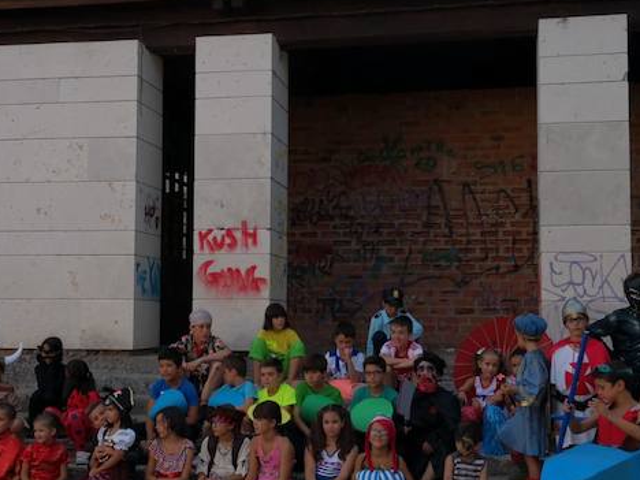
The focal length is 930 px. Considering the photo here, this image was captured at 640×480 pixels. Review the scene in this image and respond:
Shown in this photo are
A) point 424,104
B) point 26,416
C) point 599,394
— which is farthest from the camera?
point 424,104

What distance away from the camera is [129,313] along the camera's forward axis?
8353mm

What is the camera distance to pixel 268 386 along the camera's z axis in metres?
6.54

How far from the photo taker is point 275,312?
7.39 meters

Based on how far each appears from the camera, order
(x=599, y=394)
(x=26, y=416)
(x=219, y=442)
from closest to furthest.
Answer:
(x=599, y=394) → (x=219, y=442) → (x=26, y=416)

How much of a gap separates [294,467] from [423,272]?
4.86 meters

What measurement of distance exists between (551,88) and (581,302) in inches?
72.1

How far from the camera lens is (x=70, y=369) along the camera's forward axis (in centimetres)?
708

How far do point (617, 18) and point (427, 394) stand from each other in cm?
375

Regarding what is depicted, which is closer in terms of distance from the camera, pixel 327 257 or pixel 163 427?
pixel 163 427

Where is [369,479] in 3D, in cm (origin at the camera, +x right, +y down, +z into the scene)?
(31, 148, 575)

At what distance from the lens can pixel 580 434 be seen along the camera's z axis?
6.03 metres

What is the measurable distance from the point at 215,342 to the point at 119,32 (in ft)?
10.2

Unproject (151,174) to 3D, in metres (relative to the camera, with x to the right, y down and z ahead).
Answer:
(-1.60, -0.62, 8.79)

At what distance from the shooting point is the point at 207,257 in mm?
8322

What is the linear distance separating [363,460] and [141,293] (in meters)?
3.36

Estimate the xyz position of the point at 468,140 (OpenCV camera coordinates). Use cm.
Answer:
(173, -116, 1094)

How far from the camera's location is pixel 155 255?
885cm

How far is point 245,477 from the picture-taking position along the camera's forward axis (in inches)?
235

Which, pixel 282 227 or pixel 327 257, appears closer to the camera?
pixel 282 227

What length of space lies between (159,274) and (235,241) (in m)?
1.02

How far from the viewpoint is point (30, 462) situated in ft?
20.5
